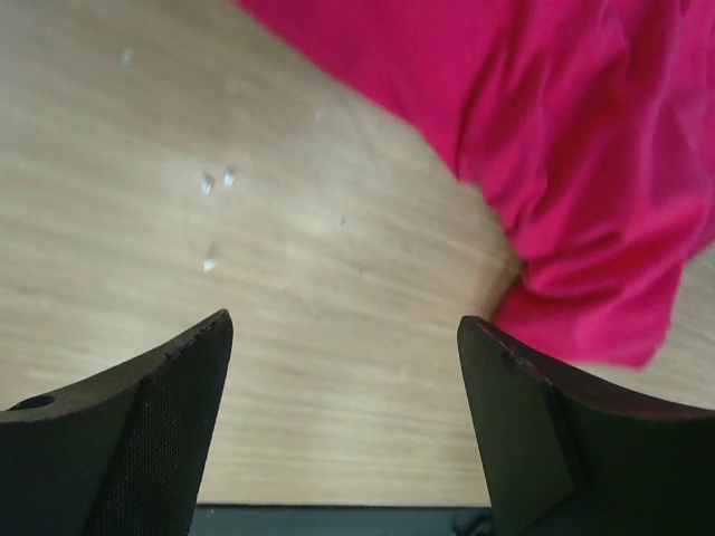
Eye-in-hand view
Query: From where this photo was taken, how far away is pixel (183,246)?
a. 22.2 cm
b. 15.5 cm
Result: a
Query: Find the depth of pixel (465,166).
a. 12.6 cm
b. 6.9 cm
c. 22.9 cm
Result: c
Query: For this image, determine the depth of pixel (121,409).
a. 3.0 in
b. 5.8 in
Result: a
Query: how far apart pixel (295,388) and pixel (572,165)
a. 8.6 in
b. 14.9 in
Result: a
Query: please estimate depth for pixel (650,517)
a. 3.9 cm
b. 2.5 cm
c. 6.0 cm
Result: c
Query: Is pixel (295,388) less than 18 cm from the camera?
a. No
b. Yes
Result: a
